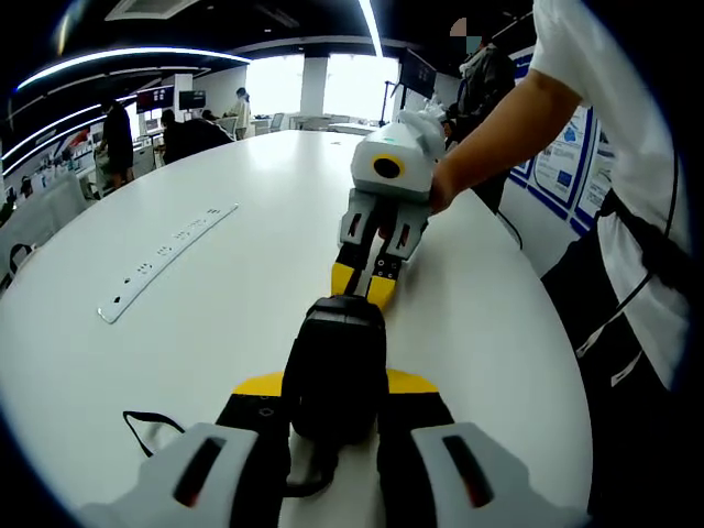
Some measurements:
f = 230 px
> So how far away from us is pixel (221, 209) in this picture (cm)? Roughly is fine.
37 cm
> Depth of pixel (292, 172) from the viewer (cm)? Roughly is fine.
59 cm
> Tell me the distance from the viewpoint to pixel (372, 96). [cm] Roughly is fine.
429 cm
